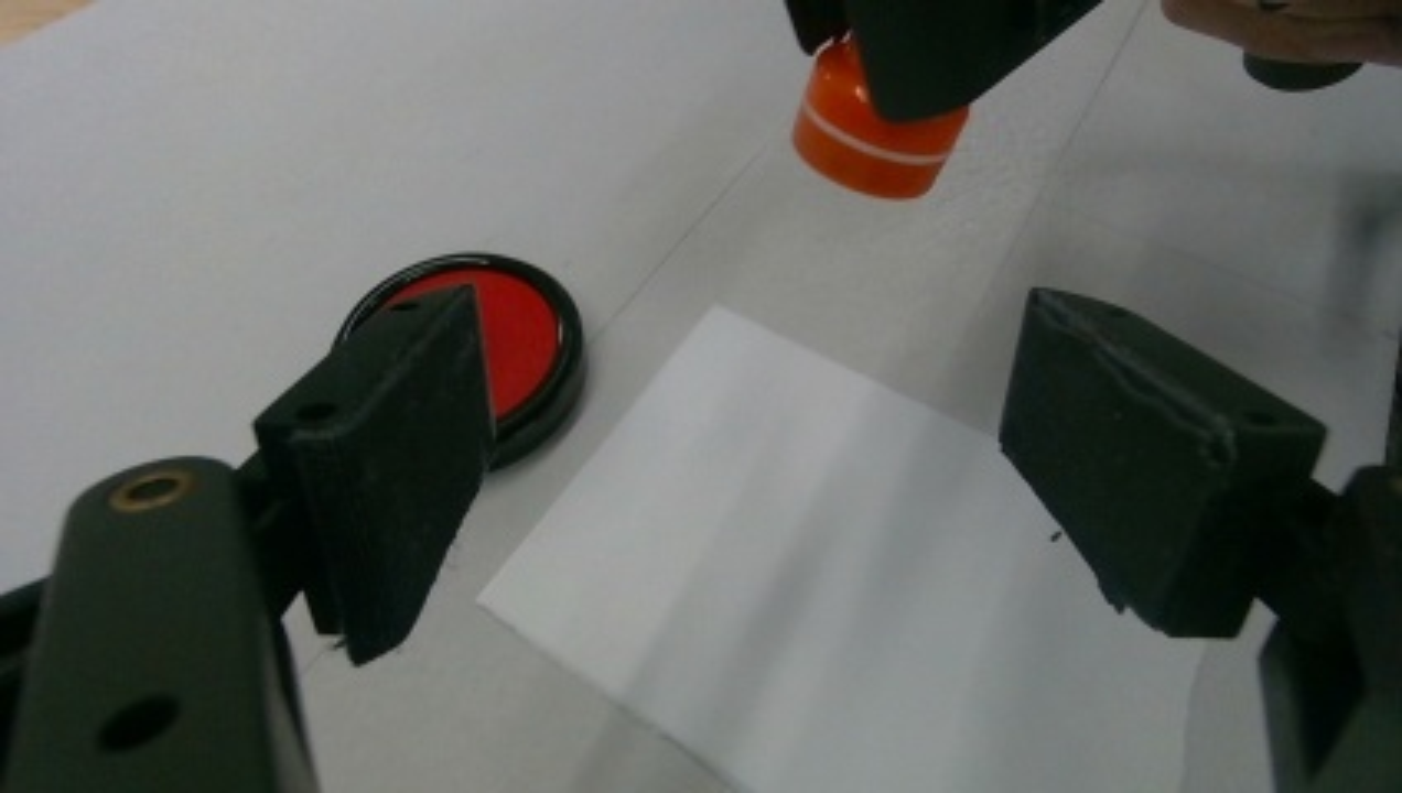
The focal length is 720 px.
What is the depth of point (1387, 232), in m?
0.231
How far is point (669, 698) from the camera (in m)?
0.155
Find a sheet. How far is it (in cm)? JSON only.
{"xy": [861, 560], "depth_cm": 17.2}
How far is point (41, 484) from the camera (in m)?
0.184
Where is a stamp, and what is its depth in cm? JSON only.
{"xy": [877, 130], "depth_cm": 10.7}
